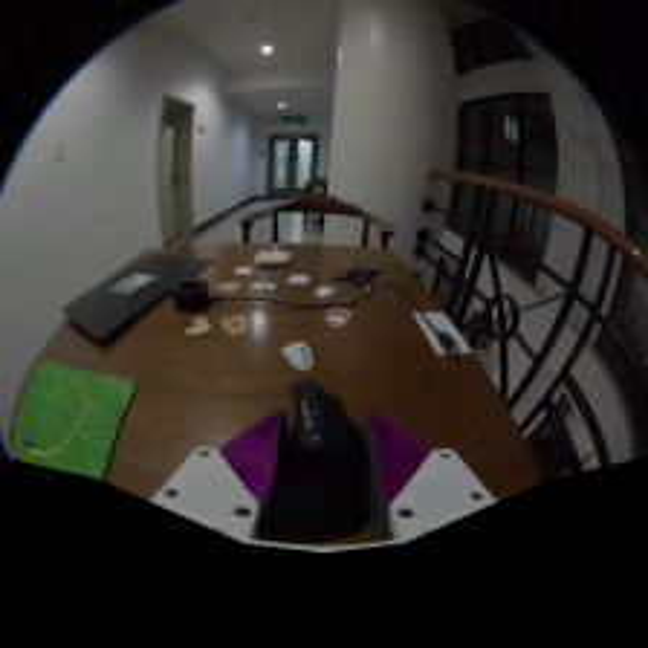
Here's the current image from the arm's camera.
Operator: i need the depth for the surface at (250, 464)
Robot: 3.6 in.
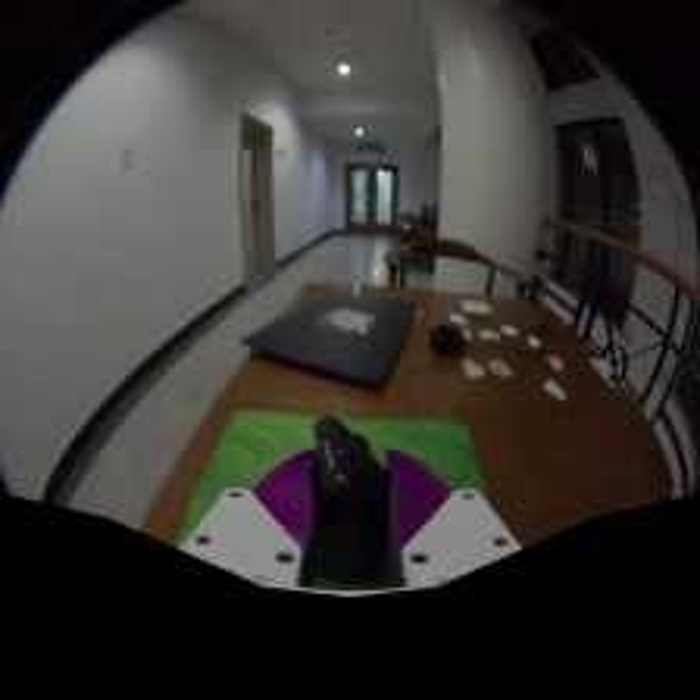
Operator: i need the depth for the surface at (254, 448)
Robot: 9.8 in.
